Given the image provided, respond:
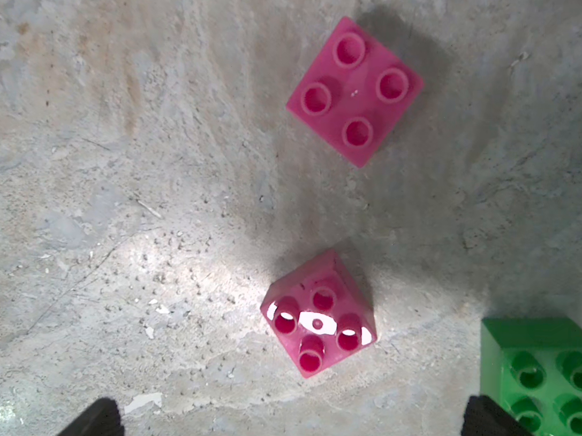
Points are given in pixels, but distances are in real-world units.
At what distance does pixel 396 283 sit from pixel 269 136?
0.074 m

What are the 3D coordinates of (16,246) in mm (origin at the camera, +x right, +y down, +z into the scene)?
(-122, 12, 159)

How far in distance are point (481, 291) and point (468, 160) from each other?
48mm

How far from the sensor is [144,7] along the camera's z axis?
0.437ft

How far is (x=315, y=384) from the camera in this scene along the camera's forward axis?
6.22 inches

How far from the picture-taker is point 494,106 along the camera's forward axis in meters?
0.128

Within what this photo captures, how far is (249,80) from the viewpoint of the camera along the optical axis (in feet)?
0.443

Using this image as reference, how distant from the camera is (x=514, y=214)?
0.135 meters

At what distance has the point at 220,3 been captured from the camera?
0.427 ft

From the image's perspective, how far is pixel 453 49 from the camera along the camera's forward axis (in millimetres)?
126

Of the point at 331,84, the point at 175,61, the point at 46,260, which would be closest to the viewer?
the point at 331,84

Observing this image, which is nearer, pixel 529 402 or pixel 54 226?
pixel 529 402

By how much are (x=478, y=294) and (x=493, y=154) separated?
5.0 cm

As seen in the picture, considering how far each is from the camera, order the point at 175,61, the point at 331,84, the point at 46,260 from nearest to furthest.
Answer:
the point at 331,84 < the point at 175,61 < the point at 46,260

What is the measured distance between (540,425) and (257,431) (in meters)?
0.111

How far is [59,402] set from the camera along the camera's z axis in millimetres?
174

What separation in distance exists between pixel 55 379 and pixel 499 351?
0.192 metres

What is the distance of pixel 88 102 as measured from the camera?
143mm

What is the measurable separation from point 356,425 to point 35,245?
0.522ft

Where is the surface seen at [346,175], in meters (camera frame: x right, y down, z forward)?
(0.021, -0.015, 0.139)

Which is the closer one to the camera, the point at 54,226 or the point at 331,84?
the point at 331,84

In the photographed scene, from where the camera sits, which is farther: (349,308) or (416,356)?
(416,356)

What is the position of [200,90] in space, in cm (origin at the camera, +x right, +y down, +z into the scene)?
(-3.5, -4.6, 13.7)
